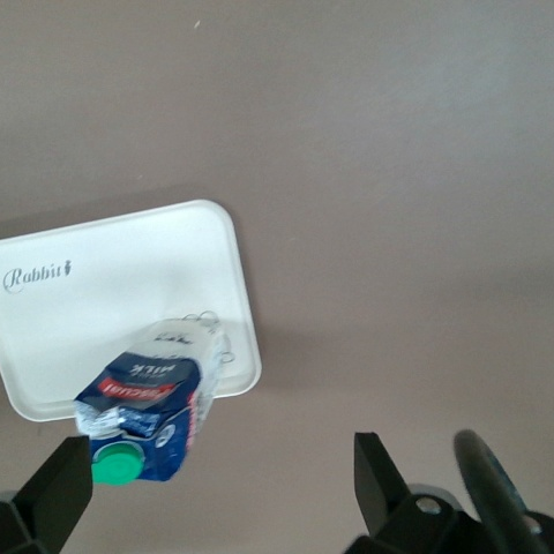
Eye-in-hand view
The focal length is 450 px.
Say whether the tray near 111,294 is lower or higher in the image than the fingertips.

The tray near 111,294 is higher in the image.

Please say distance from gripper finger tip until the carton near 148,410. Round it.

Distance from the fingertips to the carton near 148,410: 15 cm.

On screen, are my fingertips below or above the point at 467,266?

The fingertips appear below the point at 467,266 in the picture.

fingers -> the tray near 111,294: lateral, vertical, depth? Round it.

In the end effector's own frame, reaching the tray near 111,294 takes a move of 14 cm left, 0 cm up and 33 cm forward.

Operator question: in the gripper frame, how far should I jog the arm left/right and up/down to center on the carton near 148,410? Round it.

The alignment correction needed for the carton near 148,410 in the end effector's frame is 6 cm left and 4 cm down.

